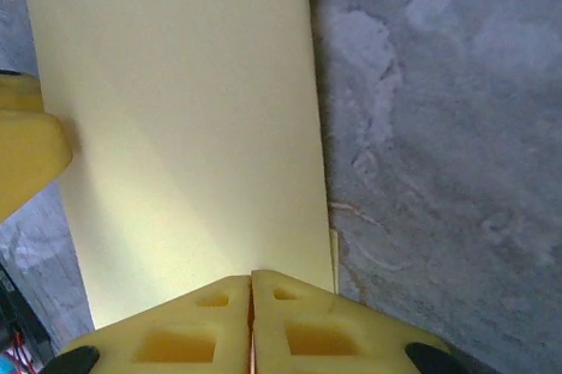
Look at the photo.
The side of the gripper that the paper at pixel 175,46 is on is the left.
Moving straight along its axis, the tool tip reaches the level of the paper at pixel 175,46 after 1.4 cm.
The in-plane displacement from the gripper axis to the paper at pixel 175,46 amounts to 1.4 cm left and 4.7 cm up.
